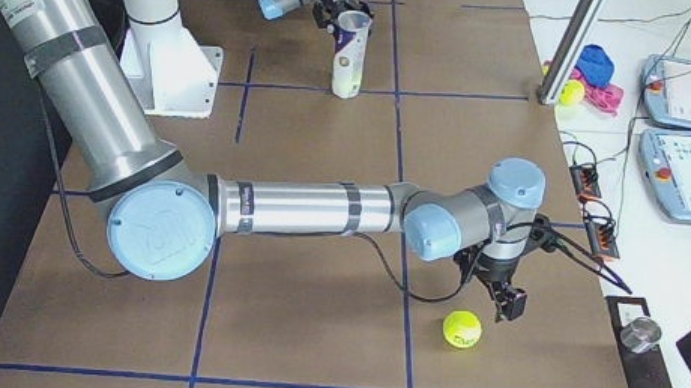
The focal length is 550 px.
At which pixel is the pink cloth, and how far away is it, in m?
(609, 98), 1.579 m
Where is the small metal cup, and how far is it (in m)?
(639, 334), 1.083 m
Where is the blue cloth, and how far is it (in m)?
(594, 62), 1.679 m
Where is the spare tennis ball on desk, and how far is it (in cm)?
(573, 93), 154.8 cm
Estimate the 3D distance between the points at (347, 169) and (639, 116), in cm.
89.5
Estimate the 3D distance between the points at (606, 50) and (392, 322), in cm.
123.8
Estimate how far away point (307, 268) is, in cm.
115.8
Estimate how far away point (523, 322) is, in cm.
108.7
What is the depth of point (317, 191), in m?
0.827
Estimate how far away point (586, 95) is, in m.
1.570
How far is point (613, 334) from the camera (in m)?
1.076
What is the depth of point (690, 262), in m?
1.285
